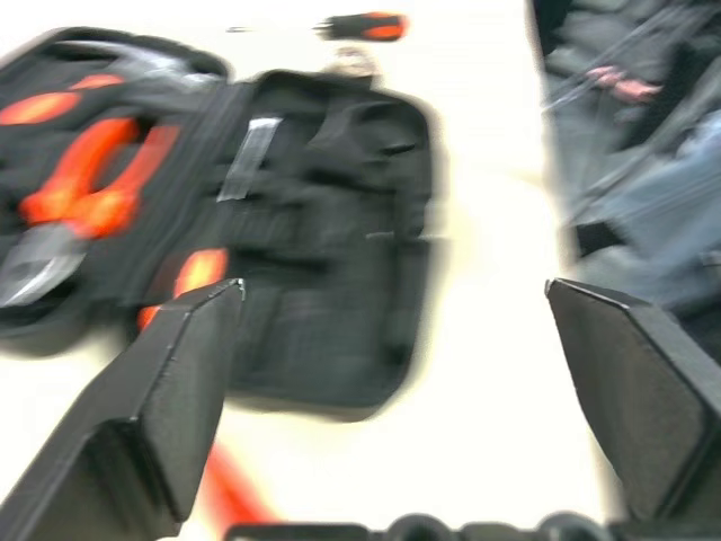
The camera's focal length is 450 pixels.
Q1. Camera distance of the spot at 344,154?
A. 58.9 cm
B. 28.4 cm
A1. B. 28.4 cm

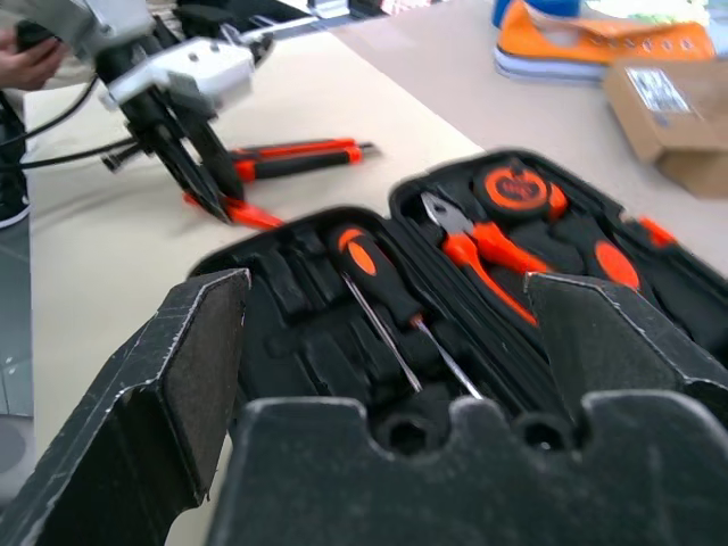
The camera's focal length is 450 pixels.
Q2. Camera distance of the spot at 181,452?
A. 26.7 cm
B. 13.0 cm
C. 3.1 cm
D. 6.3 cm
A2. D. 6.3 cm

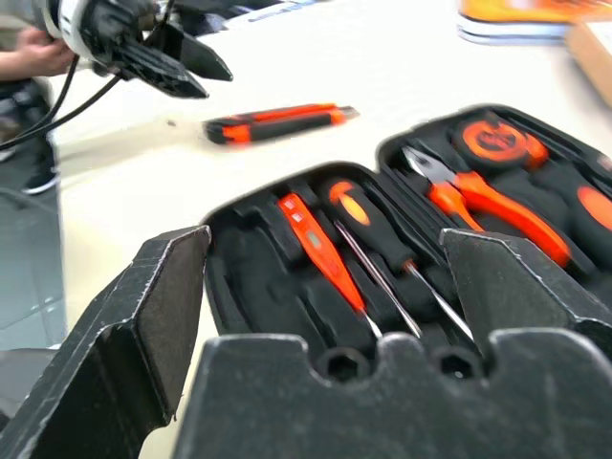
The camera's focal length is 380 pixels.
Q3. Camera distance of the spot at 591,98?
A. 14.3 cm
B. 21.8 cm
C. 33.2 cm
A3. C. 33.2 cm

